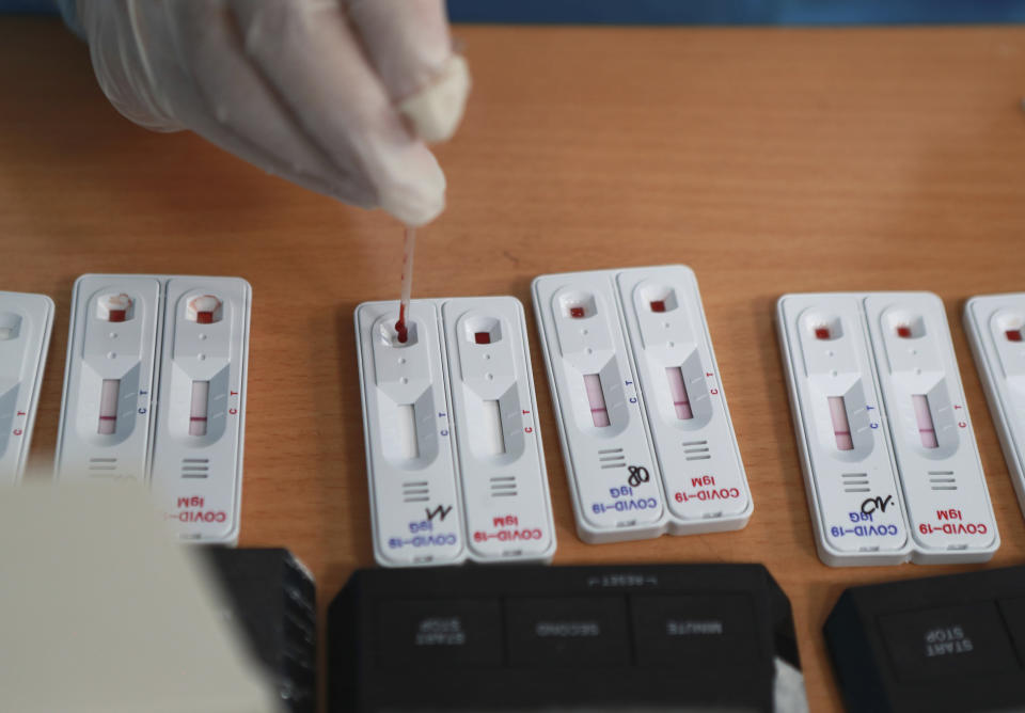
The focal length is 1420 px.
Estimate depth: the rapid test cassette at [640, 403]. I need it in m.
Roughly 0.350 m from the viewpoint.
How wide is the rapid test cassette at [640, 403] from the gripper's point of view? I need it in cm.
Approximately 4.1 cm.
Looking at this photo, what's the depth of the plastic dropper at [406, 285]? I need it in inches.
Approximately 13.7 in.
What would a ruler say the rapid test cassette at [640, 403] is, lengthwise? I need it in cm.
6.8 cm end to end.
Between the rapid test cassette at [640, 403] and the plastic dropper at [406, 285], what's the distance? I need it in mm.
The distance is about 64 mm.
